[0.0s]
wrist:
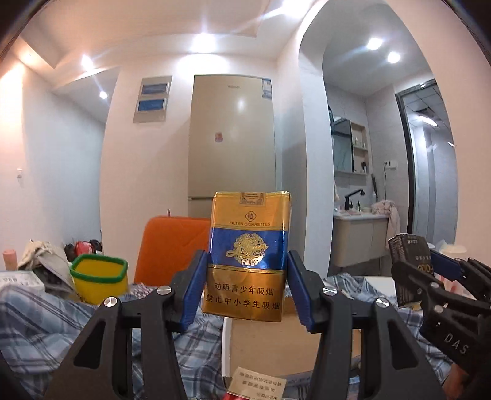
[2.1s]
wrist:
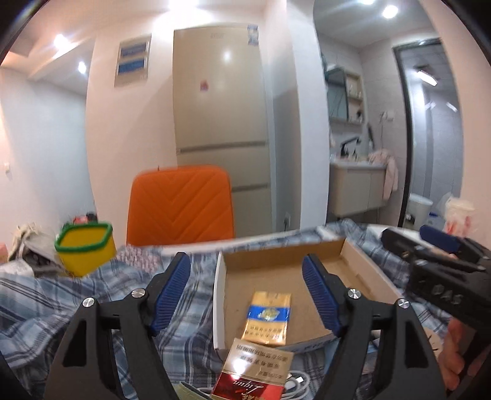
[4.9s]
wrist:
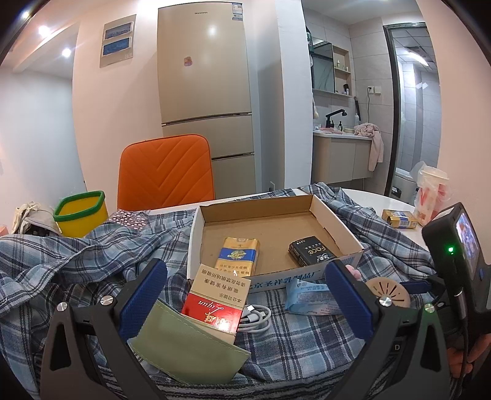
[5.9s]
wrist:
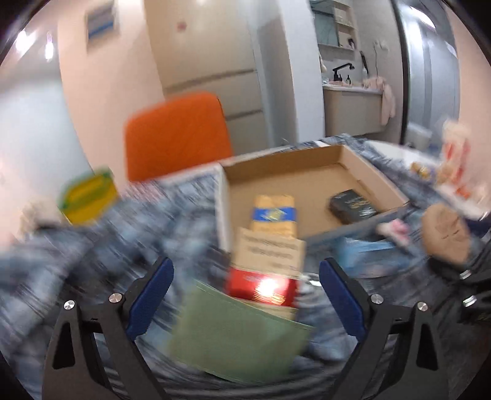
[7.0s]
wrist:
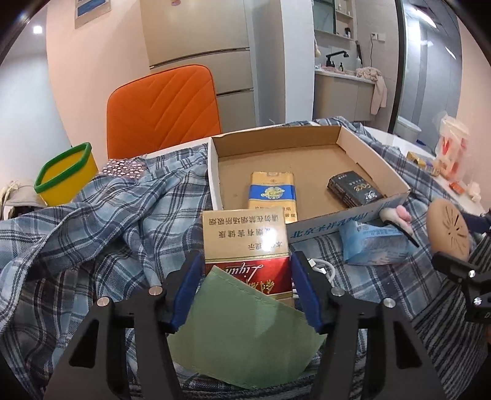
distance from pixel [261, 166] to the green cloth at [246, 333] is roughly 9.2 in
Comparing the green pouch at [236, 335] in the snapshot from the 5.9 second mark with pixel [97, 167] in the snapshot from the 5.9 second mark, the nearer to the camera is the green pouch at [236, 335] in the snapshot from the 5.9 second mark.
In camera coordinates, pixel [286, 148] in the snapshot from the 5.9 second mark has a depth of 17.7 in.
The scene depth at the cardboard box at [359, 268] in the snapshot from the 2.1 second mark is 10.6 in.
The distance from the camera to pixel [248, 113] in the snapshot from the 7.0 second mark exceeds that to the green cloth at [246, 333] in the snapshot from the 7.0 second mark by 35.8 in.
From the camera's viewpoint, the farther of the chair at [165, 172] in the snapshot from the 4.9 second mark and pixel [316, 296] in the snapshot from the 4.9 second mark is the chair at [165, 172] in the snapshot from the 4.9 second mark.
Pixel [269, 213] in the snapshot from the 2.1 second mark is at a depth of 45.3 in.
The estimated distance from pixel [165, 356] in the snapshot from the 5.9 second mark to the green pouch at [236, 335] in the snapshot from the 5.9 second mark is 3.8 in.
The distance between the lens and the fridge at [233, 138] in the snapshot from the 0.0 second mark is 41.6 in.
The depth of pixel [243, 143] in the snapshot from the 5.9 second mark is 42.1 in.
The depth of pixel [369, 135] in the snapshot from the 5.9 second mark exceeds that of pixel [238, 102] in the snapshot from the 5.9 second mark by 30.5 in.
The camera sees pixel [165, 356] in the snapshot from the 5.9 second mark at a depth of 5.1 in.
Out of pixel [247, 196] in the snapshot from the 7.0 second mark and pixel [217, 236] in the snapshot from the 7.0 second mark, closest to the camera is pixel [217, 236] in the snapshot from the 7.0 second mark.
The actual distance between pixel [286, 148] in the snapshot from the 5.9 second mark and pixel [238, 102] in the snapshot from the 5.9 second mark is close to 25.5 in.
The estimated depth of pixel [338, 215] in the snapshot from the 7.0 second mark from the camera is 6.4 in.
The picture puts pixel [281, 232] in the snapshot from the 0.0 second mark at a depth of 4.5 in.
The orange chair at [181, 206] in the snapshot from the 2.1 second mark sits 19.8 in from the camera.
